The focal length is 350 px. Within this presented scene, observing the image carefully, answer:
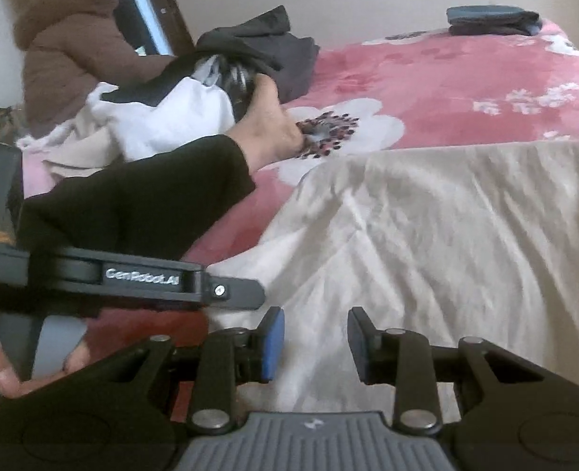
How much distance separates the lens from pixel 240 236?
1.225ft

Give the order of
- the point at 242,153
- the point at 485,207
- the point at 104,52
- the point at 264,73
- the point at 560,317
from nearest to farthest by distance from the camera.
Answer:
the point at 560,317 → the point at 485,207 → the point at 242,153 → the point at 264,73 → the point at 104,52

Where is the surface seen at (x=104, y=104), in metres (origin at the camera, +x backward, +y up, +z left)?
(-0.543, 0.235, 0.334)

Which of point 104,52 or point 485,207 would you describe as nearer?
point 485,207

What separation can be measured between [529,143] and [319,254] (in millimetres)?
184

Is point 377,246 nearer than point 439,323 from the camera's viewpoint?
No

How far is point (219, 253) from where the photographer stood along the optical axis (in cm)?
36.2

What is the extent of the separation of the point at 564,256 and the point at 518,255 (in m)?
0.03

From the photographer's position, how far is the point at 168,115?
19.95 inches

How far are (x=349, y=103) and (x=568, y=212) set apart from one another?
0.44 metres

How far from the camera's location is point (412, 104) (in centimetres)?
47.1

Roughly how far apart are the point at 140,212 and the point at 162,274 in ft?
0.68

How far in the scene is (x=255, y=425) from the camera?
0.192ft

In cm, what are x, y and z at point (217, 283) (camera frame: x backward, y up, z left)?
(-19.2, -2.7, 4.0)

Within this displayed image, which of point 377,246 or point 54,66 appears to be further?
point 54,66

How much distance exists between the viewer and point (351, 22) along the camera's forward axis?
60.41 inches

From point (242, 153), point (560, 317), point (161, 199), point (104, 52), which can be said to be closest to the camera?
point (560, 317)

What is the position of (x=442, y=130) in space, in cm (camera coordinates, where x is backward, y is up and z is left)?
(-38.9, 12.9, -18.3)

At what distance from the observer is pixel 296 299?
226mm

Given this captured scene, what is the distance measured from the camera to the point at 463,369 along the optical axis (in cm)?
7.8

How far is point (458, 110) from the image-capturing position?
1.349ft

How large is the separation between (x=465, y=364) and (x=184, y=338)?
0.764ft

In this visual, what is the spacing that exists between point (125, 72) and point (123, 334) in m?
0.75
